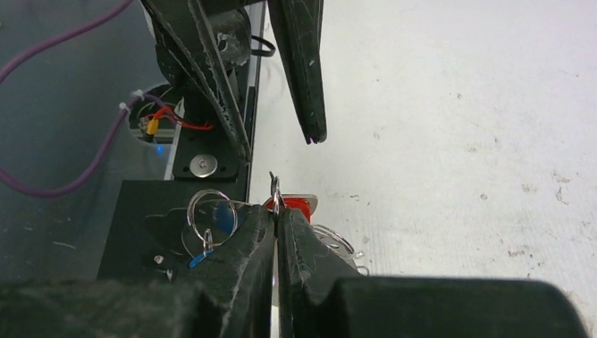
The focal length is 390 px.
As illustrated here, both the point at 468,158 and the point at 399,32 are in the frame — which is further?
the point at 399,32

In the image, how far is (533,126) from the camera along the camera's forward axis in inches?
17.64

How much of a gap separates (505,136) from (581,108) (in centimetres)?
10.6

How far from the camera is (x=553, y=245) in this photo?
37.1 centimetres

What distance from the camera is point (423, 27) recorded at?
21.42 inches

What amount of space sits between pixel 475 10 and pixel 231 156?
0.42 meters

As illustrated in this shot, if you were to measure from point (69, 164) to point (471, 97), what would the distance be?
47.6 cm

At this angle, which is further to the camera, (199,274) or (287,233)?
(287,233)

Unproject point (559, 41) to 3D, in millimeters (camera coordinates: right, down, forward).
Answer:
(346, -169, 524)

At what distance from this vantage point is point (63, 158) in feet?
1.41

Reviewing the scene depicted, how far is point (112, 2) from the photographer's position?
585mm

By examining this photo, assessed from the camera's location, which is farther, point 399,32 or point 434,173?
point 399,32

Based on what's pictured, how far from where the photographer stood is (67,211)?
395 millimetres

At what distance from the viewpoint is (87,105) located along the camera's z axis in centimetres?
47.4

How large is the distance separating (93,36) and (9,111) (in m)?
0.16

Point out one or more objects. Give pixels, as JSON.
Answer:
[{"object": "keyring", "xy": [273, 186]}]

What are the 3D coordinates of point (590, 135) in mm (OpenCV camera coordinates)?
(325, -37, 441)

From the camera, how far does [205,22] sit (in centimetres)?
13.4
